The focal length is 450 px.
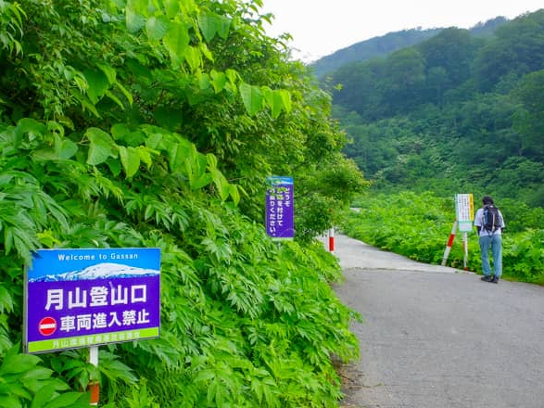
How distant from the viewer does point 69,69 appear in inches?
95.1

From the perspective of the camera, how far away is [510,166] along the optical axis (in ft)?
154

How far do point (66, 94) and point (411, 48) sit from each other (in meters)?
81.9

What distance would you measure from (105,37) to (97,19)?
10 cm

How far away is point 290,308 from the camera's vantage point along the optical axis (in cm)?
378

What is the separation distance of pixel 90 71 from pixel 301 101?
3343 millimetres

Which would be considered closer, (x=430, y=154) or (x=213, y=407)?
(x=213, y=407)

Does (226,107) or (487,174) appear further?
(487,174)

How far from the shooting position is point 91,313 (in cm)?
209

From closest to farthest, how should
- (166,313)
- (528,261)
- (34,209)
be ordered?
(34,209) < (166,313) < (528,261)

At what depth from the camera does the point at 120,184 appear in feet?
9.94

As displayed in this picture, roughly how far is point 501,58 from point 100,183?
7044 cm

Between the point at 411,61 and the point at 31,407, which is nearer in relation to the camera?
the point at 31,407

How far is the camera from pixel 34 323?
1.93 metres

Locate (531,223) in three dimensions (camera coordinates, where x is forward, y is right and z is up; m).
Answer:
(25.41, 14.76, -1.13)

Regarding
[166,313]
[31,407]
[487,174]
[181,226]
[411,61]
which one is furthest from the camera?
[411,61]

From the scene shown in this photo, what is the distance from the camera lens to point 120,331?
2.17 meters

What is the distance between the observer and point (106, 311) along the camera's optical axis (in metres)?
2.13

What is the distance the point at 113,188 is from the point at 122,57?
861 millimetres

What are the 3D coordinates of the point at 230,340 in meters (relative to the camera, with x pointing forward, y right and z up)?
(3.10, -0.28, -0.93)

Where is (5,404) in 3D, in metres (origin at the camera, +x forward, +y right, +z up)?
(1.64, -0.95, -0.72)

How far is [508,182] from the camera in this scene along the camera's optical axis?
4430 cm

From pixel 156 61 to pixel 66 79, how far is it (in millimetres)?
747
